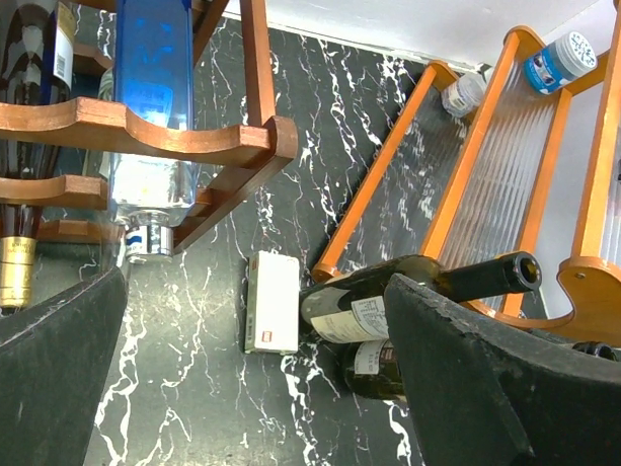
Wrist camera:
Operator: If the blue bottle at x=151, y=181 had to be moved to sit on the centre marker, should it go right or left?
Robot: Right
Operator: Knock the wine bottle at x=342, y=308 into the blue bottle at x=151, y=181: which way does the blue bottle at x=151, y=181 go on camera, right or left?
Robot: Left
